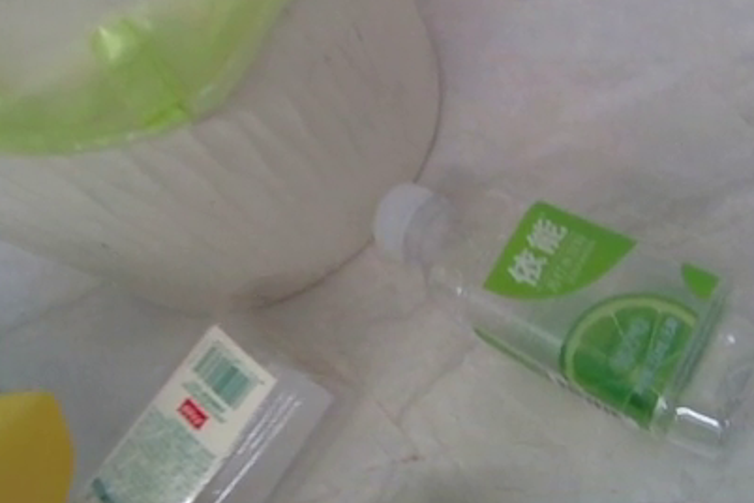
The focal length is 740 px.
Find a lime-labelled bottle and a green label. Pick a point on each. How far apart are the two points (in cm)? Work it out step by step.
Lime-labelled bottle: at (627, 327), depth ≈ 24.5 cm
Green label: at (556, 252), depth ≈ 26.6 cm
Gap across the image ≈ 3.0 cm
Depth gap = 26.6 - 24.5 = 2.1 cm
Distance = √(gap across the image² + depth gap²) = √(3.0² + 2.1²) = 3.7 cm
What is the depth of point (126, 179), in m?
0.24
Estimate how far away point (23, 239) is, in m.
0.28
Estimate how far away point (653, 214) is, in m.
0.32
